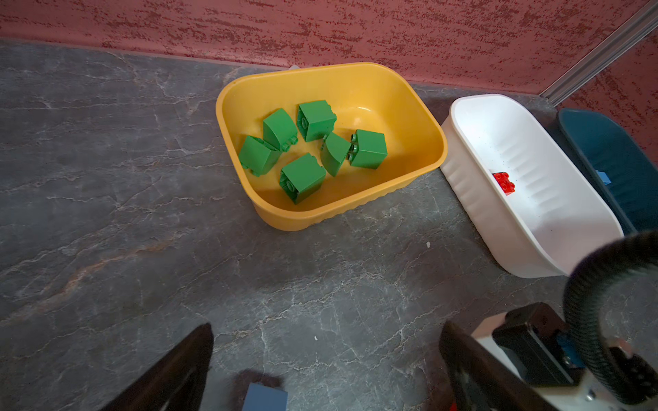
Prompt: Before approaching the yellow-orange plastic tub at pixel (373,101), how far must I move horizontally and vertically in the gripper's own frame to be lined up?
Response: right by 0.075 meters; up by 0.060 meters

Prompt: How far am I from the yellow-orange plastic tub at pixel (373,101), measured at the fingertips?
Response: 0.325 meters

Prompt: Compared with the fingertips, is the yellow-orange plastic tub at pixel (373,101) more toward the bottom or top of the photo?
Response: top

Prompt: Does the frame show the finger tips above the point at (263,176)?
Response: no

